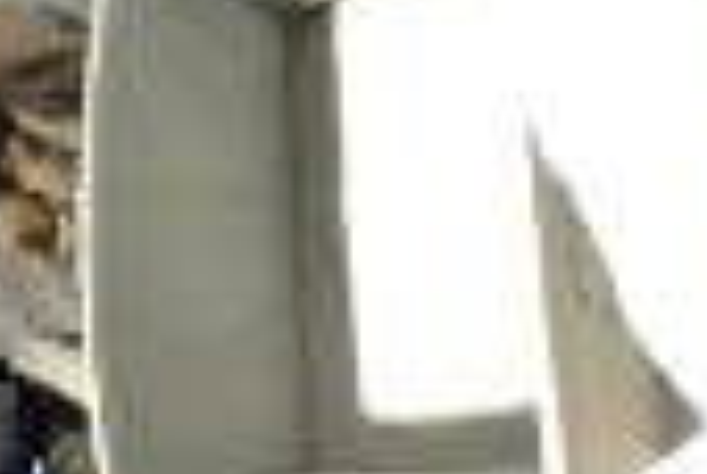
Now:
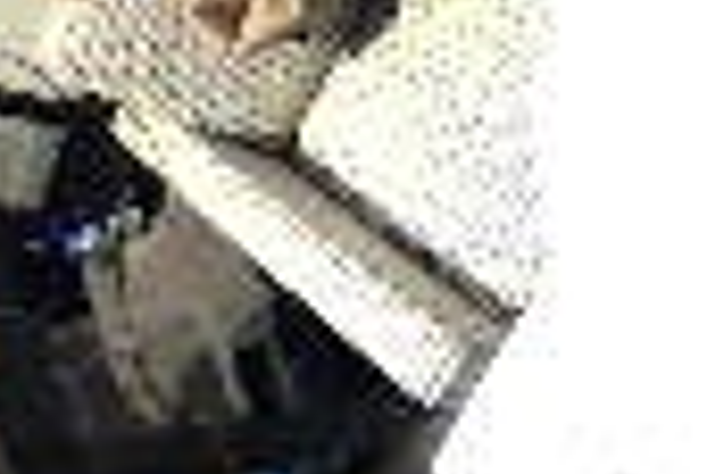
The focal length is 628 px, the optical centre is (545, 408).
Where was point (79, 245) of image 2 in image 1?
out of view
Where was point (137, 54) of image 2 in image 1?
out of view
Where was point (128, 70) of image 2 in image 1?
out of view
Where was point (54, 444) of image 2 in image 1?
out of view
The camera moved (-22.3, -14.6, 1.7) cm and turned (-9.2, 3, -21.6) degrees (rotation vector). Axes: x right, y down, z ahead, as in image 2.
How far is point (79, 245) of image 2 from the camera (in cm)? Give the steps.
In image 1: out of view, so can't triangulate
Estimated depth ≈ 116.5 cm
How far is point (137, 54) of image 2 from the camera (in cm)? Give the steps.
In image 1: out of view, so can't triangulate
Estimated depth ≈ 63.8 cm
